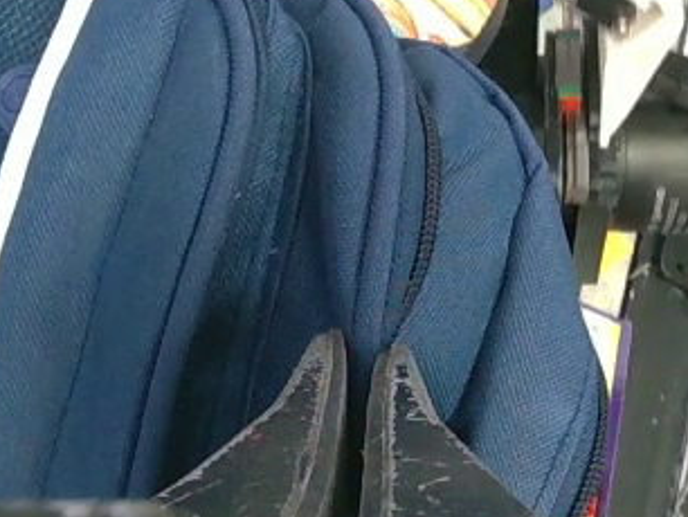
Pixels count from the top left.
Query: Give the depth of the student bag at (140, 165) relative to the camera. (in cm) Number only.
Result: 16
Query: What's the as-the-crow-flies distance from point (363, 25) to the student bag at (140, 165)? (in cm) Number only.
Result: 5
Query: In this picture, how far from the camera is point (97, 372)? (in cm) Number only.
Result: 16
